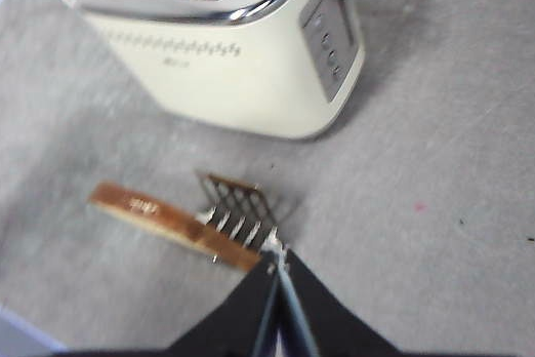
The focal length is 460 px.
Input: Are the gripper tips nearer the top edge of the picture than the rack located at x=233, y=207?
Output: No.
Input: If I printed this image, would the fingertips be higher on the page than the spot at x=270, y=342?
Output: Yes.
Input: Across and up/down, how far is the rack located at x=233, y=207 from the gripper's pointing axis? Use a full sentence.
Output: To line the gripper up with the rack located at x=233, y=207 in its own frame, it should move 0.048 meters left and 0.133 meters down.
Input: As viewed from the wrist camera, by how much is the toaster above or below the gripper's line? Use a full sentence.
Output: The up/down offset of the toaster from the tool axis, in the gripper's own frame, is 0.027 meters up.
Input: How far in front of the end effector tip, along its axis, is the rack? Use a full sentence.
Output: For the fingertips to be even with the rack, the arm must advance 0.325 meters.
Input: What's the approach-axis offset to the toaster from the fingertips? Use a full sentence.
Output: Only counting the approach direction, the toaster is forward of the fingertip plane by 0.287 meters.
